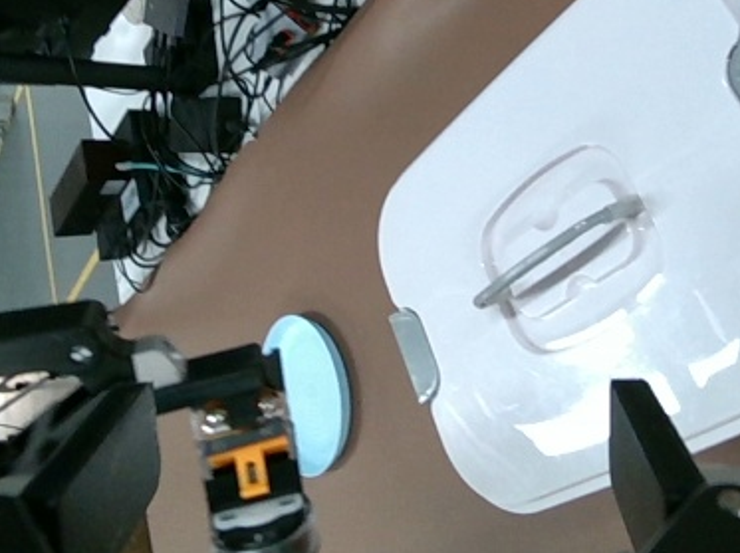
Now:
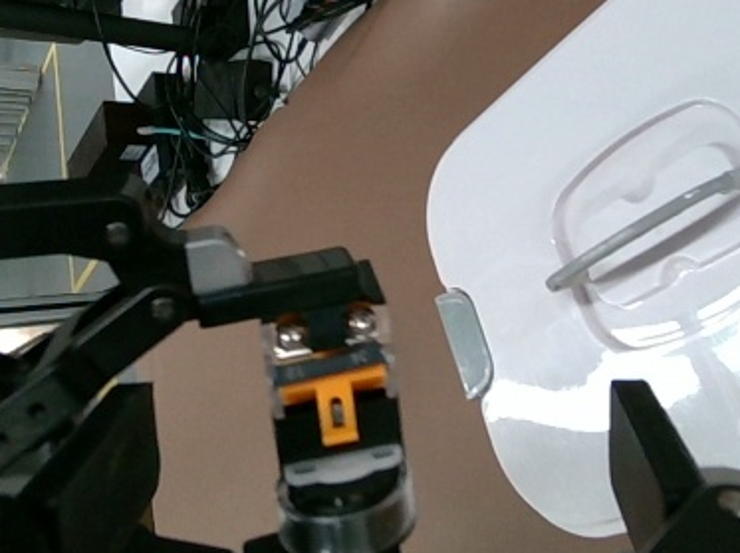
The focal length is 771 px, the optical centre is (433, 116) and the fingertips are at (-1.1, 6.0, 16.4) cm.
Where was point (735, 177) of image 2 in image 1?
[613, 210]
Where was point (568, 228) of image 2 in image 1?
[494, 253]
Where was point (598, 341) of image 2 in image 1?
[521, 348]
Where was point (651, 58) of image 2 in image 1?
[551, 109]
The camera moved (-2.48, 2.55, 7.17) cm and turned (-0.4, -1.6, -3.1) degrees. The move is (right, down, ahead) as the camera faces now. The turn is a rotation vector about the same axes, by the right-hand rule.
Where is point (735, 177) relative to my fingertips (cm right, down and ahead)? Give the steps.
Same point in image 1: (613, 210)
Lens distortion: small
Corrected for the turn = (613, 210) rotated by (0.4, 1.6, 3.1) degrees = (630, 215)
Disparity in x = 630 - 735 = -105 px
Pixels from centre = 630 - 433 = 197 px
Depth = (focal length · move right - pixels from centre · move ahead) / disparity = (771 · (-2.48) - 197 · 7.17) / (-105) = (-1912.08 - 1412.49) / (-105) = -3324.57 / (-105) = 31.7 cm
Right of the camera = (x - centre x) · depth / focal length = (735 - 433) · 31.7 / 771 = 12.4 cm
Down from the camera = (y - centre y) · depth / focal length = (177 - 116) · 31.7 / 771 = 2.5 cm
Offset = (right, down, depth) - fingertips = (12.4, 2.5, 31.7) - (-1.1, 6.0, 16.4) = (13.5, -3.5, 15.3) cm
Would the fingertips close on that exact spot? no
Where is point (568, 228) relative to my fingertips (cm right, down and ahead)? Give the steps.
Same point in image 1: (494, 253)
Lens distortion: small
Corrected for the turn = (494, 253) rotated by (0.4, 1.6, 3.1) degrees = (508, 251)
Disparity in x = 508 - 568 = -60 px
Pixels from centre = 508 - 433 = 75 px
Depth = (focal length · move right - pixels from centre · move ahead) / disparity = (771 · (-2.48) - 75 · 7.17) / (-60) = (-1912.08 - 537.75) / (-60) = -2449.83 / (-60) = 40.8 cm
Right of the camera = (x - centre x) · depth / focal length = (568 - 433) · 40.8 / 771 = 7.1 cm
Down from the camera = (y - centre y) · depth / focal length = (228 - 116) · 40.8 / 771 = 5.9 cm
Offset = (right, down, depth) - fingertips = (7.1, 5.9, 40.8) - (-1.1, 6.0, 16.4) = (8.2, -0.1, 24.4) cm
Would the fingertips close on that exact spot? no
